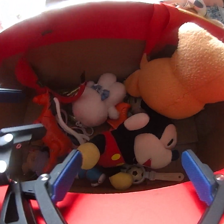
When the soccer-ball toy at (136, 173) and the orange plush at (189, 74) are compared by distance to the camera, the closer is the orange plush.
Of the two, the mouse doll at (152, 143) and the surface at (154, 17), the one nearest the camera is the surface at (154, 17).
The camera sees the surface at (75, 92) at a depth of 30.2 centimetres.
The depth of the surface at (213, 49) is 8.6 centimetres.
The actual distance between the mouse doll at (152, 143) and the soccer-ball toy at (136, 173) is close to 9.1 centimetres.
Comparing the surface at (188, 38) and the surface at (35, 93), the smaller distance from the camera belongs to the surface at (188, 38).
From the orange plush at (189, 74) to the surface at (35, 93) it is 40.3 centimetres.
